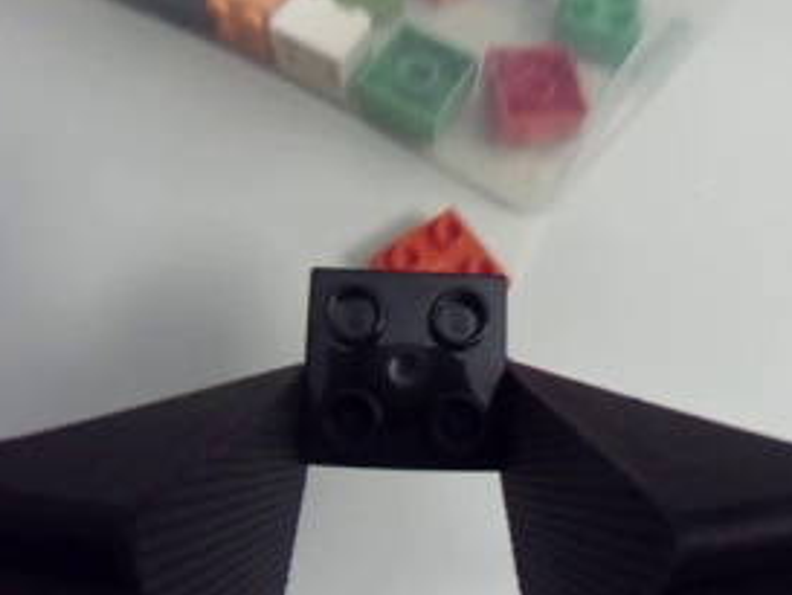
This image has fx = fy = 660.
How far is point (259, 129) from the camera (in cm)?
24.0
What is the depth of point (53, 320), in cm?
20.0
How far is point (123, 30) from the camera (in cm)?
25.8
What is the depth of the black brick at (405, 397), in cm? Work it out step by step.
Physical size ≈ 2.8 cm
Endpoints: (403, 465), (411, 273)
Size in pixels = sqrt((411 - 403)^2 + (465 - 273)^2) = 192 px
Distance = focal length * physical size / size in pixels = 660 * 2.8 / 192 = 9.6 cm
